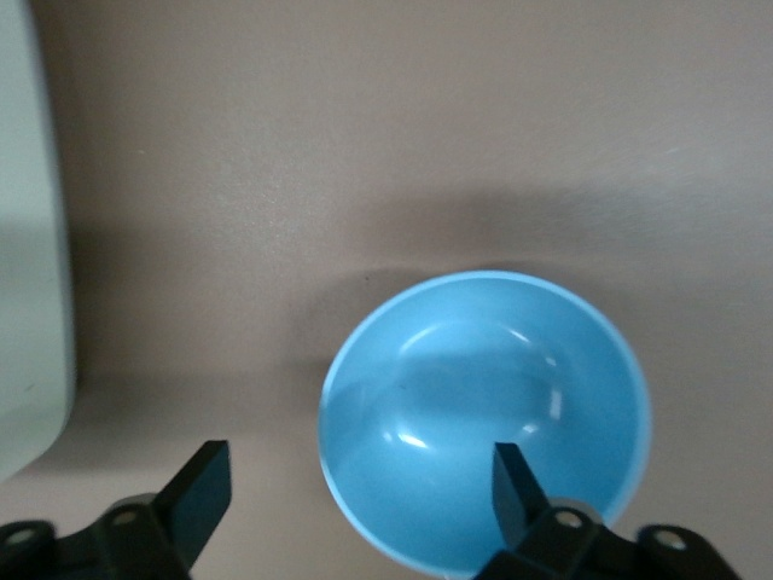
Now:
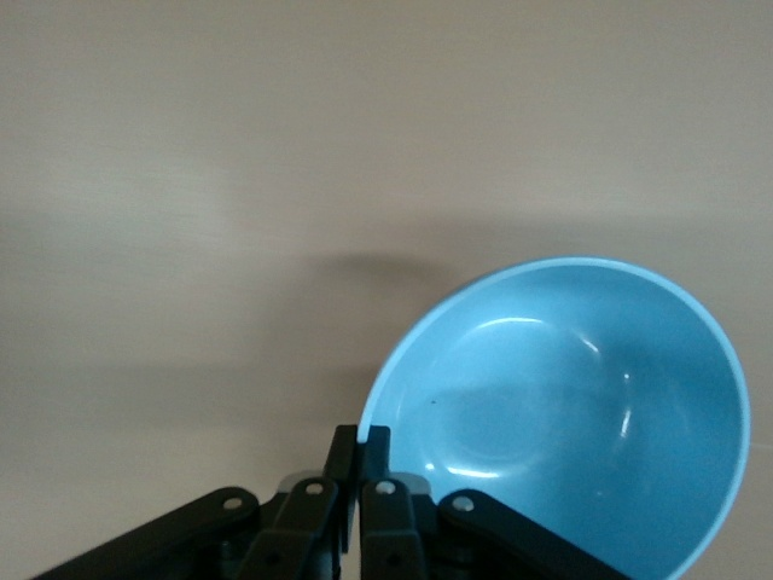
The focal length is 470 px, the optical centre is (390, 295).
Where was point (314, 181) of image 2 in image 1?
[573, 138]
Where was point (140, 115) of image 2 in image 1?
[402, 84]
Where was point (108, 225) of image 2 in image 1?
[371, 197]
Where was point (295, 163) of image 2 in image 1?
[554, 121]
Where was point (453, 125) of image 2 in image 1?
[717, 66]
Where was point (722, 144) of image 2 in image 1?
out of view
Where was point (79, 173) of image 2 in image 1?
[343, 147]
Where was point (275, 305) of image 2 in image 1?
[534, 267]
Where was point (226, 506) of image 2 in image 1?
on the gripper
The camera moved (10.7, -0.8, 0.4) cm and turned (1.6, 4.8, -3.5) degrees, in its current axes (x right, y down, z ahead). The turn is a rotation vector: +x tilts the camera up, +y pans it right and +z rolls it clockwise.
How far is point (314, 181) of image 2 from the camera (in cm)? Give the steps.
In image 1: (573, 138)
Lens distortion: small
Without the rotation = (573, 138) rotated by (-1.6, -4.8, 3.5) degrees = (536, 167)
Disparity in x = 536 − 314 = 222 px
Pixels from centre = 536 − 390 = 146 px
Depth = (focal length × move right − pixels from centre × move ahead) ÷ disparity = (470 × 10.7 − 146 × 0.4) ÷ 222 = (5029 − 58.4) ÷ 222 = 4970.6 ÷ 222 = 22.4 cm
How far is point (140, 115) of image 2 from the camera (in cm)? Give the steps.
In image 1: (402, 84)
Lens distortion: small
Without the rotation = (402, 84) rotated by (-1.6, -4.8, 3.5) degrees = (375, 99)
Disparity in x = 375 − 140 = 235 px
Pixels from centre = 375 − 390 = -15 px
Depth = (focal length × move right − pixels from centre × move ahead) ÷ disparity = (470 × 10.7 − (-15) × 0.4) ÷ 235 = (5029 − (-6)) ÷ 235 = 5035 ÷ 235 = 21.4 cm
